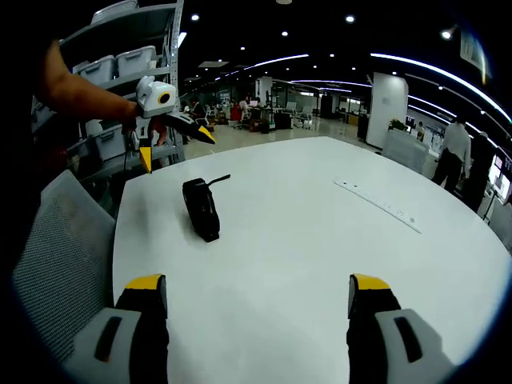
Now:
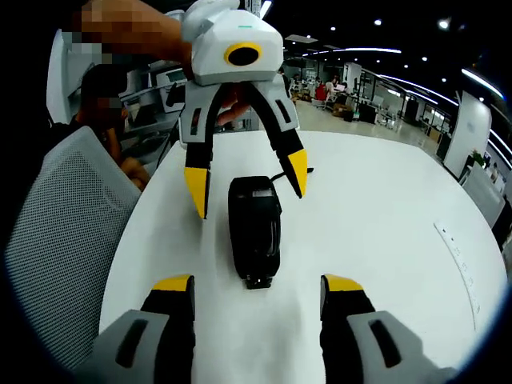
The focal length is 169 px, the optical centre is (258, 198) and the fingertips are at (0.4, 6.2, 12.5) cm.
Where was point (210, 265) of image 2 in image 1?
[179, 240]
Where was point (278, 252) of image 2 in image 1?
[216, 215]
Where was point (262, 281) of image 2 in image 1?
[213, 232]
